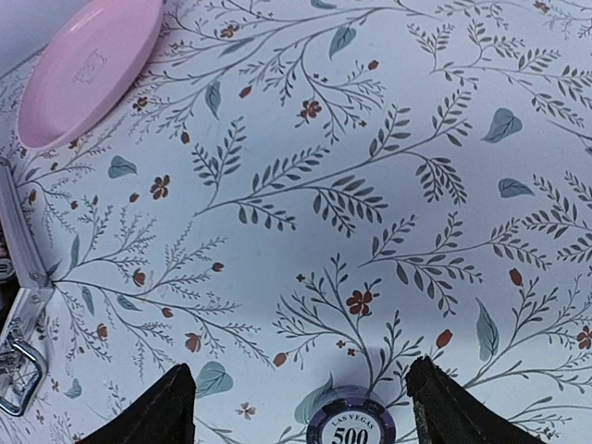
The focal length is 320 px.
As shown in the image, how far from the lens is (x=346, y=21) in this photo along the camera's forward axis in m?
0.191

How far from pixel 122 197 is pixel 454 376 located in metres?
0.234

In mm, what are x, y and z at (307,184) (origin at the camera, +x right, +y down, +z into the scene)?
(6, -19, 171)

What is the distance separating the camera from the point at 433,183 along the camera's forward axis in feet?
0.512

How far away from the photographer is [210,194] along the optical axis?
183 mm

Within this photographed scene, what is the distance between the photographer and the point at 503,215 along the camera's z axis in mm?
144

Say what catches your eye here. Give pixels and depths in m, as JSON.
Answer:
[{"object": "table", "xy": [389, 185], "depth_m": 0.161}, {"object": "purple chip", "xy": [354, 425], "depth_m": 0.116}]

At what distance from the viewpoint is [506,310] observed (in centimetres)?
13.3

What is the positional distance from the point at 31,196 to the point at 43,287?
10.4 cm

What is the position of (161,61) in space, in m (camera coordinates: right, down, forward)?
(-0.112, -0.131, 0.222)

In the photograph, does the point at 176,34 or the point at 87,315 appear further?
the point at 176,34

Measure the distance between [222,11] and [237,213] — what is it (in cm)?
18.0

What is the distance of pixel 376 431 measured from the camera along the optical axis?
11.4 centimetres

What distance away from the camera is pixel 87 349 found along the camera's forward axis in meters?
0.181

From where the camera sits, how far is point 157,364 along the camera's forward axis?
0.167 m

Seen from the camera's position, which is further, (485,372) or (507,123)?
(507,123)

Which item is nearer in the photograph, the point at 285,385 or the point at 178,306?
the point at 285,385

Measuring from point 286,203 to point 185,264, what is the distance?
0.069 metres
